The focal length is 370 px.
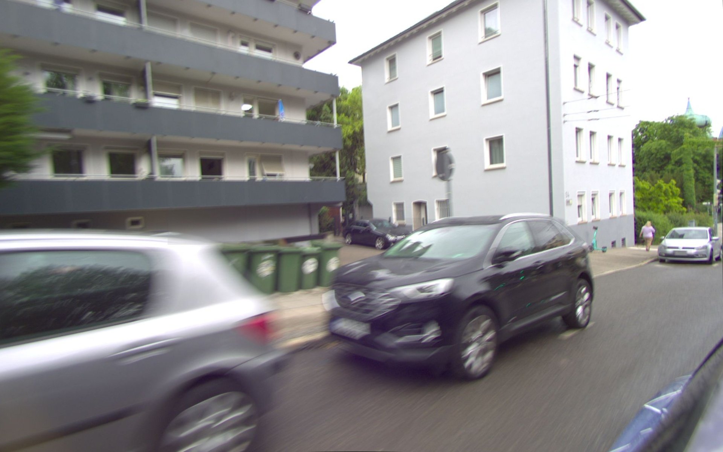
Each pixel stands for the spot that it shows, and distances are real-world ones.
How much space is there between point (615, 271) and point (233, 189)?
1489cm

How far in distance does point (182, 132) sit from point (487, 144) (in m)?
14.6

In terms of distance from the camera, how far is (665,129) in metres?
61.9

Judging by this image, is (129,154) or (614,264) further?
(129,154)

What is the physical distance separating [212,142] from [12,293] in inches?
592

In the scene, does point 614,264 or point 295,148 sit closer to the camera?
point 614,264

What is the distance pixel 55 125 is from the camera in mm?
12570

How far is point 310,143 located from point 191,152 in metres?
5.56

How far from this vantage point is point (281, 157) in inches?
769

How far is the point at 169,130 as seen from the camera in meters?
14.7

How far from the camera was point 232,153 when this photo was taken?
58.5 feet

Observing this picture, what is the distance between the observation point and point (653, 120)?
68439 millimetres

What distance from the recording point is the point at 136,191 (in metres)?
14.1

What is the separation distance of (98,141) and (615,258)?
842 inches

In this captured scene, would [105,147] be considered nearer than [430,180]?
Yes

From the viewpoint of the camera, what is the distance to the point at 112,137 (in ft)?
47.9

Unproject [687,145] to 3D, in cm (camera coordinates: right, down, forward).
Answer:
(4737, -1055, 5363)

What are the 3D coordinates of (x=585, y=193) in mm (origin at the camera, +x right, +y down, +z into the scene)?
(11335, -1322, 18483)

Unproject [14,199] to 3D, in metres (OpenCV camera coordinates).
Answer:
(-10.89, -0.69, 11.90)

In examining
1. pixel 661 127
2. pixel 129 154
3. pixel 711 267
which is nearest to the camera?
pixel 711 267

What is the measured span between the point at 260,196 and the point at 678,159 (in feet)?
214

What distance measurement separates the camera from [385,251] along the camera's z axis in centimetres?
534

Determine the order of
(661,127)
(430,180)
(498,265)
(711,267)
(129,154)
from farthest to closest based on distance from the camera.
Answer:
(661,127) > (430,180) > (129,154) > (711,267) > (498,265)
